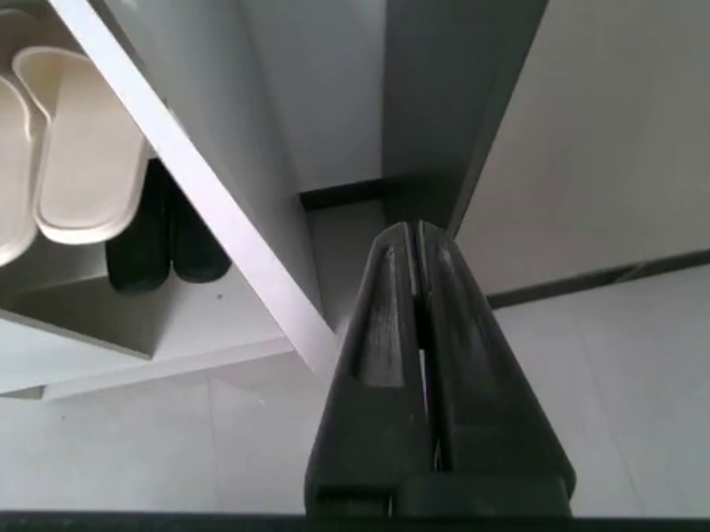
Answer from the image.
Query: Find the black slippers and give the pixel. Not visible? Then just say 'absent'.
Result: <169, 243>
Query: How far from the camera would you say the spot at pixel <333, 297> is (inches)? Roughly is fine. Just the number.
Result: 40
Query: Where in the image can you see the white slippers? Not visible? Then just say 'absent'.
Result: <77, 148>
Query: For my depth test, please say which of the spot at pixel <604, 124> and the spot at pixel <39, 454> is the farther object.
Result: spot at pixel <39, 454>
